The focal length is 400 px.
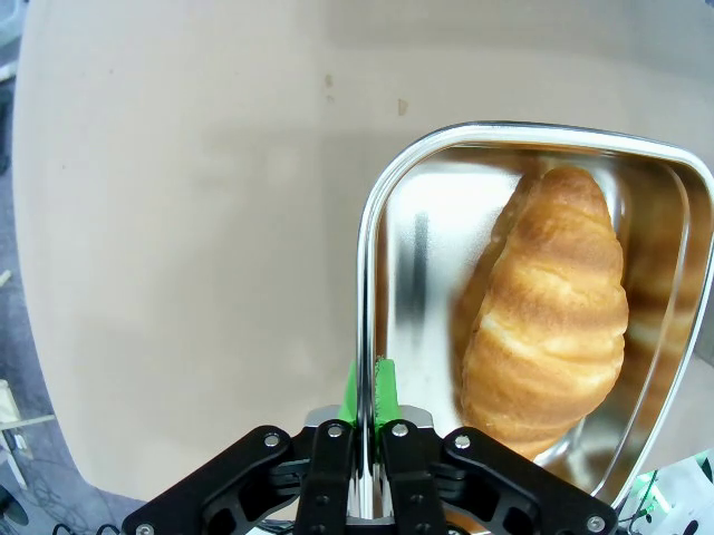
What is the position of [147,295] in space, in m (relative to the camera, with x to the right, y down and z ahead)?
(-0.179, 0.019, 0.314)

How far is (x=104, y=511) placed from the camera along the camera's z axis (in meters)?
1.37

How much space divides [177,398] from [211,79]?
27.9 centimetres

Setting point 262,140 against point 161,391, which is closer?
point 262,140

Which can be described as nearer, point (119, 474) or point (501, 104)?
point (501, 104)

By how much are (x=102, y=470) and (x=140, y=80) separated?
16.40 inches

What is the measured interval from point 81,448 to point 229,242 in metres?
0.32

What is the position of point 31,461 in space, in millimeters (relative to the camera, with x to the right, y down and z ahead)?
(-1555, 903, 1321)

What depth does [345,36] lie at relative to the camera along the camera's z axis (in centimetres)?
27.0

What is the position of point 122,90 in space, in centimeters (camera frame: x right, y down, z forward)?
(-19.4, -15.1, 27.2)

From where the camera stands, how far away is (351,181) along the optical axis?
297mm

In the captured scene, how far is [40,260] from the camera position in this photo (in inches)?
11.93

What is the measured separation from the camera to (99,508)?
4.495 ft

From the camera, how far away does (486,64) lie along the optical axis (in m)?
0.28

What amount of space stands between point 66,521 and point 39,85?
2.23 meters

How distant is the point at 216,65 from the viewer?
27.1cm

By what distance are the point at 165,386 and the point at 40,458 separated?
5.842ft

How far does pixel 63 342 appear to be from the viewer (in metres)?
0.32

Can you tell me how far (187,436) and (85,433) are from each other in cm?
13.6

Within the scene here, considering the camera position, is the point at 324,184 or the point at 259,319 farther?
the point at 259,319

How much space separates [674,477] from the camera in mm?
520
